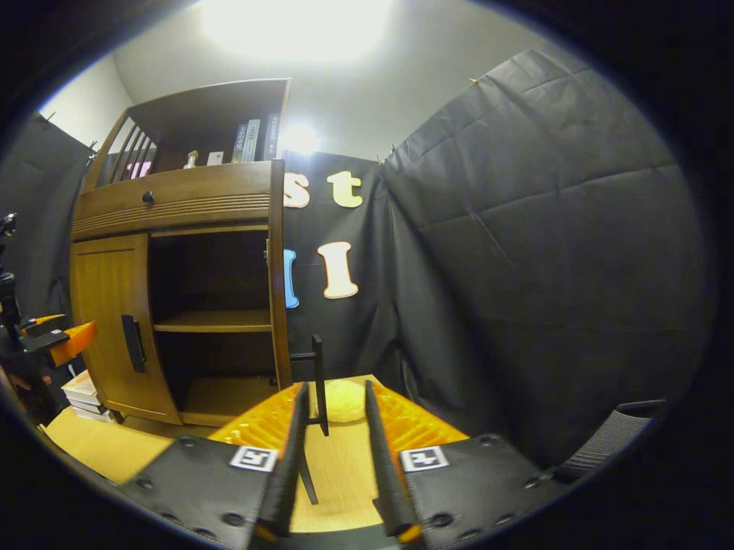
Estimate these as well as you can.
Prompt: The surface at (x=330, y=250) is how far from the surface at (x=526, y=309)?
Response: 98.1 cm

Prompt: Which is closer to where the photo was taken from, the surface at (x=379, y=438) or the surface at (x=323, y=293)?
Response: Going with the surface at (x=379, y=438).

Prompt: Tell me the distance from the viewpoint to the surface at (x=388, y=367).
Response: Depth: 125.5 cm.

Prompt: Compute the depth of the surface at (x=211, y=420) in camera coordinates.
Response: Estimated at 40.9 cm.

Prompt: Give the depth of the surface at (x=523, y=243) relative to the camera.
Response: I'd say 56.7 cm.

Prompt: Which sits closer to the camera, the surface at (x=330, y=250) or the surface at (x=526, y=309), in this frame?
Response: I'd say the surface at (x=526, y=309).

